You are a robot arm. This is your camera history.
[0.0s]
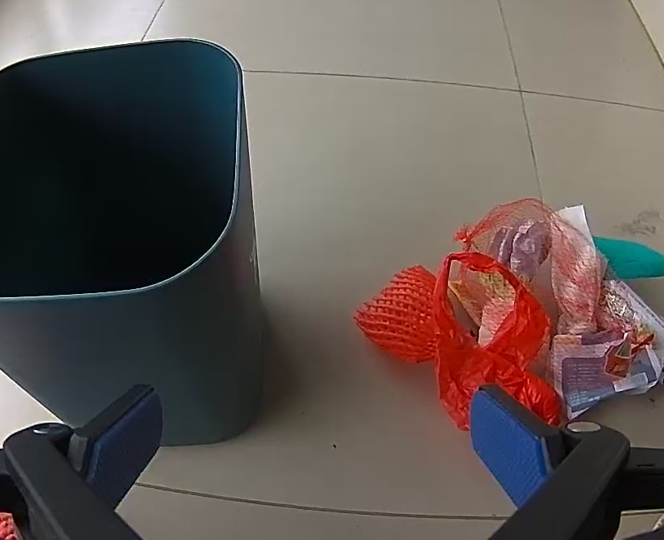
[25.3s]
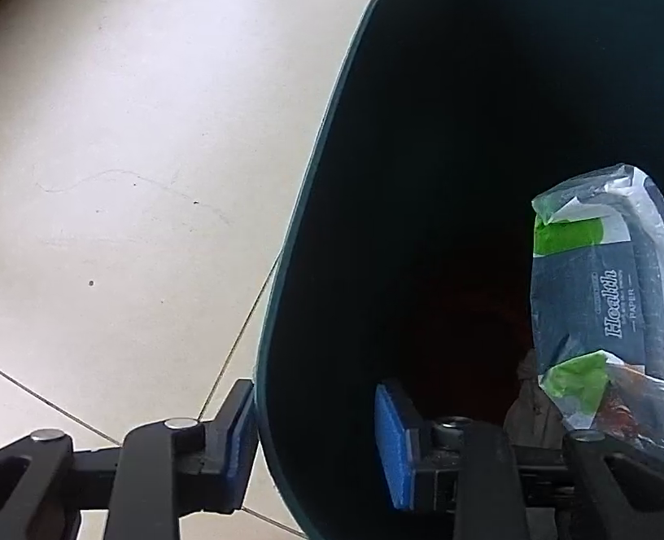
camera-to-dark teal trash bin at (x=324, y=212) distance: 0.179 m
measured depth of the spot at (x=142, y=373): 0.440 m
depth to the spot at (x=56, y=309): 0.460 m
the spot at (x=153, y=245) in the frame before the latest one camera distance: 0.587 m
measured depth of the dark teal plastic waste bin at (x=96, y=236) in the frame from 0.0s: 0.563 m
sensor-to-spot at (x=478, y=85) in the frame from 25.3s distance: 0.253 m
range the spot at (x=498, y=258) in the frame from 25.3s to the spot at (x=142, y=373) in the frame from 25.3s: 0.269 m
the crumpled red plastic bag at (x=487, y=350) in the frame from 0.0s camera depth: 0.532 m
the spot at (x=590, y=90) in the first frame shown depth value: 0.841 m
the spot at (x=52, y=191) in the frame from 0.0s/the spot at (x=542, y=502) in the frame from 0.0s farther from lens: The spot at (x=52, y=191) in the frame from 0.0s
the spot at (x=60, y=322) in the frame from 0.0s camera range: 0.312 m
